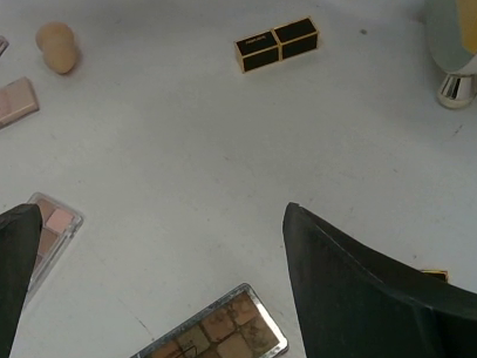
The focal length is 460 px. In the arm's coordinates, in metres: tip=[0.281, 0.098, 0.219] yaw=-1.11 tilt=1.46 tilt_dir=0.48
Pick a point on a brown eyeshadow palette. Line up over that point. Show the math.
Brown eyeshadow palette: pixel (231, 339)
Spot straight below the gripper: (224, 343)
Gap right in the picture ≈ 0.006 m
Gap up in the picture ≈ 0.003 m
Picture right, in the arm's axes = (cos(yaw), sin(yaw)) = (cos(-1.11), sin(-1.11)) = (0.445, -0.896)
Picture up, in the arm's axes = (-sin(yaw), cos(yaw)) = (0.896, 0.445)
Move = gap right × picture right + gap up × picture up = 0.006 × (0.445, -0.896) + 0.003 × (0.896, 0.445) = (0.005, -0.004) m
New position = tip + move = (0.281, 0.098) + (0.005, -0.004) = (0.286, 0.094) m
Length of the move = √(0.005² + (-0.004)²) = 0.006 m
Lined up to begin with (within 0.02 m)? 0.006 < 0.02, so yes
